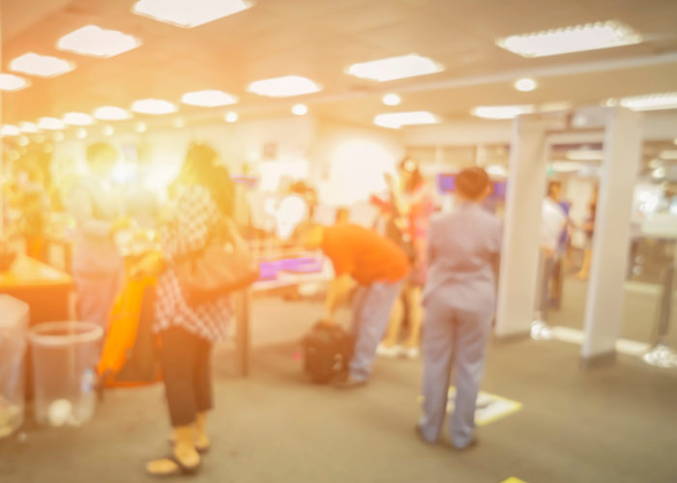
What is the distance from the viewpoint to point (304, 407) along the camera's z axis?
10.8 ft

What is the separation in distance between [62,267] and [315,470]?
6.82m

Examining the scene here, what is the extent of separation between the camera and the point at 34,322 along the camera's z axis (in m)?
3.05

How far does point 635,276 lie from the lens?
1024cm

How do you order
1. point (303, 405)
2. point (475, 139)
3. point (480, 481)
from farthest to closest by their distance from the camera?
point (475, 139), point (303, 405), point (480, 481)

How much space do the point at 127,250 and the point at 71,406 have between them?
1.08 metres

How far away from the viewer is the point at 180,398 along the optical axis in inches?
91.4

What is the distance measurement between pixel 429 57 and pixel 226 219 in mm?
3863

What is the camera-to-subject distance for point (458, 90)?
6.62 meters

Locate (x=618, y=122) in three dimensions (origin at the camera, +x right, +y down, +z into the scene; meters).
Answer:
(2.31, -0.99, 4.12)

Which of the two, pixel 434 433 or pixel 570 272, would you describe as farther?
pixel 570 272

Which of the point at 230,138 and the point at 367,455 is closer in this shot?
the point at 367,455

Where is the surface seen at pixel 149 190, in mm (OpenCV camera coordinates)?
(-2403, -645, 6336)

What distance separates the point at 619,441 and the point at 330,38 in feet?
13.3

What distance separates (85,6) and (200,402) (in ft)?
11.6

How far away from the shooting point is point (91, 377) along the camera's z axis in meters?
3.03

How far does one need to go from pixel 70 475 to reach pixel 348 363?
1.94m

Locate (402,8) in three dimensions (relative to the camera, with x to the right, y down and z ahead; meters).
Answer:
(0.51, -1.87, 3.98)

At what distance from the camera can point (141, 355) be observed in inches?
95.2

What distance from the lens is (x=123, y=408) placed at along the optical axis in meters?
3.16

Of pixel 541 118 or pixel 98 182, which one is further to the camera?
pixel 541 118

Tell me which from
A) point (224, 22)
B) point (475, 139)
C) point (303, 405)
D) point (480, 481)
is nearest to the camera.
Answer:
point (480, 481)

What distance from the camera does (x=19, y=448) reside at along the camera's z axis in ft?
8.56
